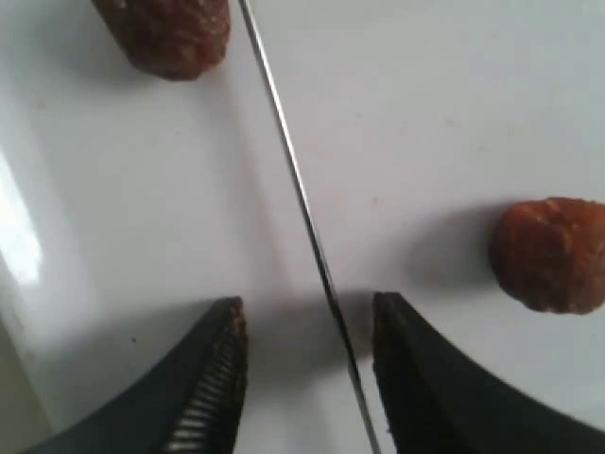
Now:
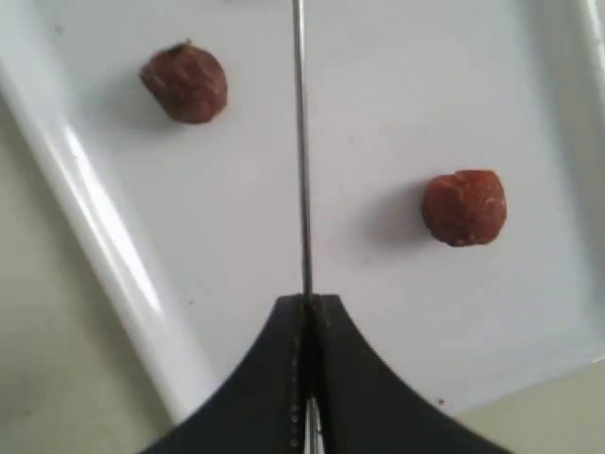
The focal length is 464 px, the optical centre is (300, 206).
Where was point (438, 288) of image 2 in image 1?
[488, 354]
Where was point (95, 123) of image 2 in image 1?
[13, 57]
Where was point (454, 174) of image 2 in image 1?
[544, 201]
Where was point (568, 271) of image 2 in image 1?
out of view
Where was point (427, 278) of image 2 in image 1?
[477, 339]
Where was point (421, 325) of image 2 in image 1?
hidden
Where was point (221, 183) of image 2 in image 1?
[203, 175]
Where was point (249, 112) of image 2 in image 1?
[257, 71]
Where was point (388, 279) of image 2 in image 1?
hidden
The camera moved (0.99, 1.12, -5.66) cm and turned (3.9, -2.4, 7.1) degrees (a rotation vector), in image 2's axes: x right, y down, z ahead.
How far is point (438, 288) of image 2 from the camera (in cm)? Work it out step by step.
Same point in image 1: (488, 354)
Lens distortion: small
With the camera's turn undone = (488, 354) rotated by (-3.9, 2.4, -7.1) degrees = (535, 366)
Disparity in x = 535 - 438 = 97 px
Pixels from centre = 535 - 300 = 235 px
Depth = (focal length * move right - pixels from centre * move ahead) / disparity = (464 * 0.99 - 235 * (-5.66)) / 97 = (459.36 - (-1330.1)) / 97 = 1789.46 / 97 = 18.4 cm
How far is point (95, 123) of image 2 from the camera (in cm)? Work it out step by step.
Same point in image 1: (13, 57)
Lens distortion: small
With the camera's turn undone = (13, 57) rotated by (-3.9, 2.4, -7.1) degrees = (30, 128)
Disparity in x = 30 - 95 = -65 px
Pixels from centre = 30 - 300 = -270 px
Depth = (focal length * move right - pixels from centre * move ahead) / disparity = (464 * 0.99 - (-270) * (-5.66)) / (-65) = (459.36 - 1528.2) / (-65) = -1068.84 / (-65) = 16.4 cm
